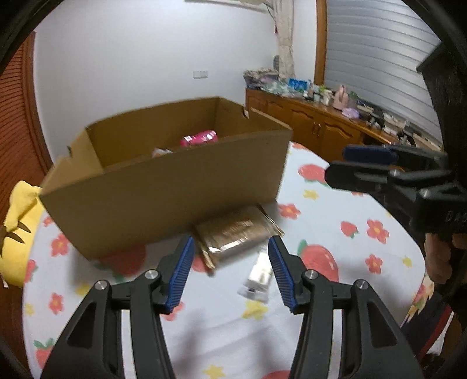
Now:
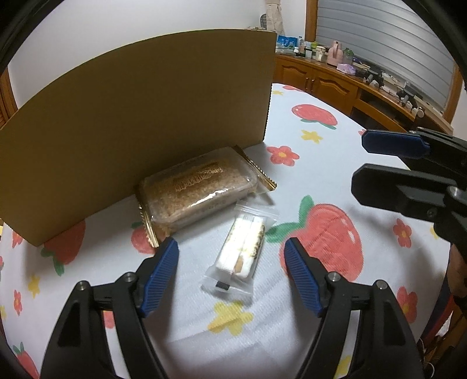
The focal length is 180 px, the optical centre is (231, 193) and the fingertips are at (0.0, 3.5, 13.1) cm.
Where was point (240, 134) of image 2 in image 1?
[261, 196]
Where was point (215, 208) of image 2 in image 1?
[247, 245]
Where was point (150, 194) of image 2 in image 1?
[205, 234]
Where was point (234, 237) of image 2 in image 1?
[258, 263]
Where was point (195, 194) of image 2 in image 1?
[234, 236]
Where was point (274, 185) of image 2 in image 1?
[282, 233]
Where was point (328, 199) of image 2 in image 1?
[317, 241]
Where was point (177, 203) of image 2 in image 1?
[224, 241]
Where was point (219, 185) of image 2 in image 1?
[249, 231]
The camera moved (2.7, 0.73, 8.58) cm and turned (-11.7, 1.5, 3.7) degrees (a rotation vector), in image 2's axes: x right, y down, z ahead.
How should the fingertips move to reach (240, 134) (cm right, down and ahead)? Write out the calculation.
Match in image 1: (261, 196)
Lens distortion: too large to triangulate
Depth ≈ 16.6 cm
Right of the camera ≈ 0.8 cm
Down from the camera ≈ -5.7 cm
From the fingertips = (right, down, depth) - fingertips = (0.8, -5.7, 16.6) - (0.0, 3.5, 13.1) = (0.8, -9.2, 3.5) cm
If I closed now, would that point be between the fingertips? no
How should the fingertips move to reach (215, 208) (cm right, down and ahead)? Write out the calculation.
Match in image 1: (247, 245)
Lens distortion: small
Corrected for the turn = (247, 245) rotated by (11.7, -1.5, -3.7) degrees = (244, 206)
Disparity in x = 244 - 215 = 29 px
Pixels from centre = 244 - 231 = 13 px
Depth = (focal length * move right - pixels from centre * move ahead) / disparity = (180 * 2.7 - 13 * 8.58) / 29 = (486 - 111.54) / 29 = 374.46 / 29 = 12.9 cm
Right of the camera = (x - centre x) * depth / focal length = (215 - 231) * 12.9 / 180 = -1.1 cm
Down from the camera = (y - centre y) * depth / focal length = (208 - 193) * 12.9 / 180 = 1.1 cm
From the fingertips = (right, down, depth) - fingertips = (-1.1, 1.1, 12.9) - (0.0, 3.5, 13.1) = (-1.1, -2.4, -0.2) cm
If I closed now, would that point be between the fingertips? no
